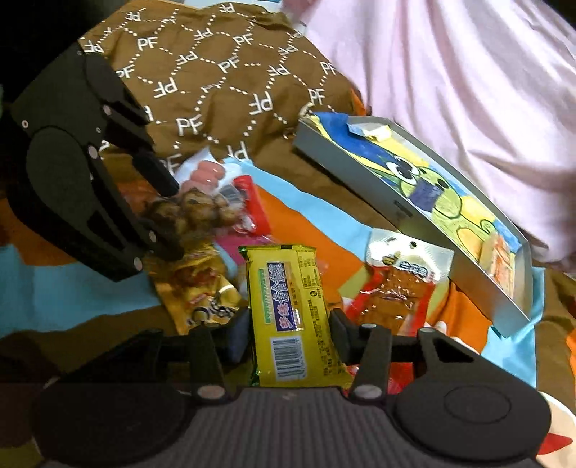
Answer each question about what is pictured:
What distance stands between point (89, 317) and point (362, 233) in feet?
0.776

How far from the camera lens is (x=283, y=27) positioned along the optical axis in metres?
0.358

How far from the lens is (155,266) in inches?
6.89

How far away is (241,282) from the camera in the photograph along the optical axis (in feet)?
0.657

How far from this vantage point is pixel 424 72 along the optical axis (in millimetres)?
376

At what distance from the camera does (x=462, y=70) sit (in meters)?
0.333

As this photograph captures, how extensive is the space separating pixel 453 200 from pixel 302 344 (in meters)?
0.372

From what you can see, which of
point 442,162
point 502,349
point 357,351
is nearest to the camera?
point 357,351

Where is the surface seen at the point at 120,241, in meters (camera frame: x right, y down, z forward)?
(-0.079, -0.004, 0.107)

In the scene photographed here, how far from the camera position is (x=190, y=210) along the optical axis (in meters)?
0.194

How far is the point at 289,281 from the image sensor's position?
152mm

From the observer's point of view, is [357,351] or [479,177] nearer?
[357,351]

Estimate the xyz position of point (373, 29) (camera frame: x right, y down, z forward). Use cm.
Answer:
(16.5, -43.6, 37.5)

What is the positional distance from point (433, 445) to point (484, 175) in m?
0.482

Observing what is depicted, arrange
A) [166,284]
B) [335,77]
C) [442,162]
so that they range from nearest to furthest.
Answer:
1. [166,284]
2. [335,77]
3. [442,162]

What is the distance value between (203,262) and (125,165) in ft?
0.451

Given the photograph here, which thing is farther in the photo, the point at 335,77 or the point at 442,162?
the point at 442,162

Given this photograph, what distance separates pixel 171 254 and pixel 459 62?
556 millimetres

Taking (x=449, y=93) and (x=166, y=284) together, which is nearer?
(x=166, y=284)

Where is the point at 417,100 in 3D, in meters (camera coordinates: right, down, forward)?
(0.236, -0.277, 0.399)

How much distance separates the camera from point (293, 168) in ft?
1.062

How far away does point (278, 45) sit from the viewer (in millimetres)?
343

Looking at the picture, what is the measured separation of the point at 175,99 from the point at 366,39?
0.395 meters
